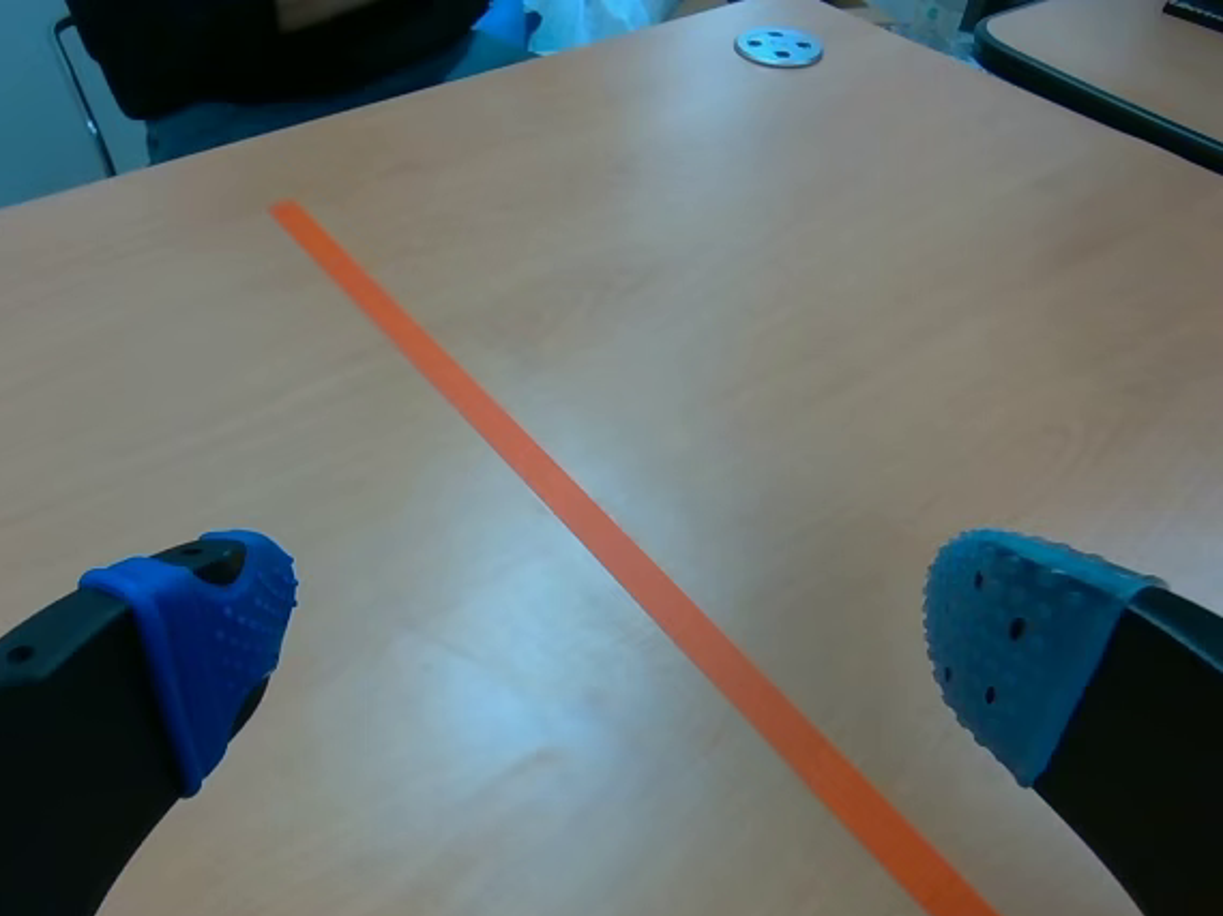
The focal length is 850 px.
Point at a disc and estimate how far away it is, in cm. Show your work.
Location: (777, 41)
Edge pixels: (734, 47), (822, 47)
Size in pixels = 822 - 734 = 88 px
Actual size ≈ 8.0 cm
Depth = focal length · actual size / size in pixels = 850 · 8.0 / 88 = 77.3 cm
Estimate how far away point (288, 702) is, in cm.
33.2
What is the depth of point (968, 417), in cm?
44.7
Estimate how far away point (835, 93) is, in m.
0.689
